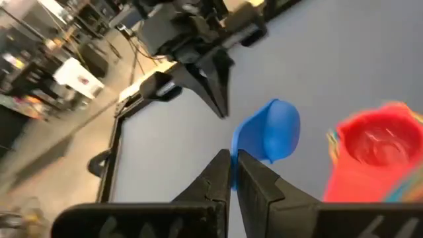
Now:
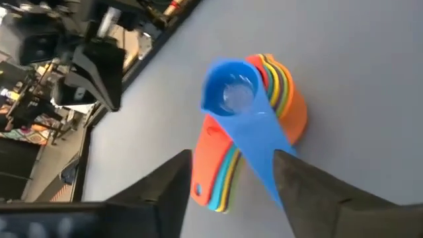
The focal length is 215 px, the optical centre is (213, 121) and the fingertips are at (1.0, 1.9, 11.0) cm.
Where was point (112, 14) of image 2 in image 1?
[251, 29]
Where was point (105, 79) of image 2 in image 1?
[223, 86]
